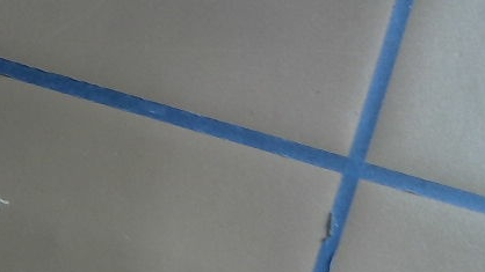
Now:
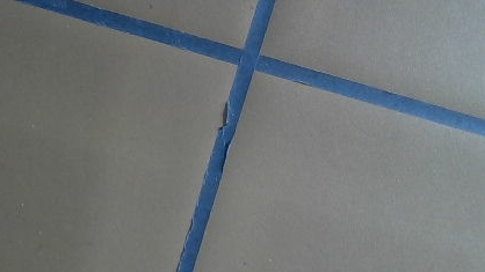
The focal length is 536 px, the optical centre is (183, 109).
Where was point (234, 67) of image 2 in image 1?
[338, 175]
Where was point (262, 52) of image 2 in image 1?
[368, 160]
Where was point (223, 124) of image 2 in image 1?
[326, 235]
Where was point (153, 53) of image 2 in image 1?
[254, 161]
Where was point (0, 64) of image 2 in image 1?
[95, 172]
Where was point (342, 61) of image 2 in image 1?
[452, 170]
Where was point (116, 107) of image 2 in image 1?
[214, 217]
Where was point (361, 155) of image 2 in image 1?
[473, 269]
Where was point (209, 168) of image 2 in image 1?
out of view
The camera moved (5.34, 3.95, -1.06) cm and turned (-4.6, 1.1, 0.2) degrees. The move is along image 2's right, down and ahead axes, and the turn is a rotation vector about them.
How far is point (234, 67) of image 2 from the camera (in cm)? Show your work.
Same point in image 1: (338, 175)
Lens distortion: small
With the camera's turn undone = (338, 175) rotated by (4.6, -1.1, -0.2) degrees = (326, 131)
Parallax in x = 326 - 234 = 92 px
Pixels from centre = 326 - 183 = 143 px
Depth = (focal length * move right - pixels from centre * move ahead) / parallax = (536 * 5.34 - 143 * (-1.06)) / 92 = (2862.24 - (-151.58)) / 92 = 3013.82 / 92 = 32.8 cm
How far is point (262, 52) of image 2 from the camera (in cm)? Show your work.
Same point in image 1: (368, 160)
Lens distortion: small
With the camera's turn undone = (368, 160) rotated by (4.6, -1.1, -0.2) degrees = (356, 116)
Parallax in x = 356 - 262 = 94 px
Pixels from centre = 356 - 183 = 173 px
Depth = (focal length * move right - pixels from centre * move ahead) / parallax = (536 * 5.34 - 173 * (-1.06)) / 94 = (2862.24 - (-183.38)) / 94 = 3045.62 / 94 = 32.4 cm
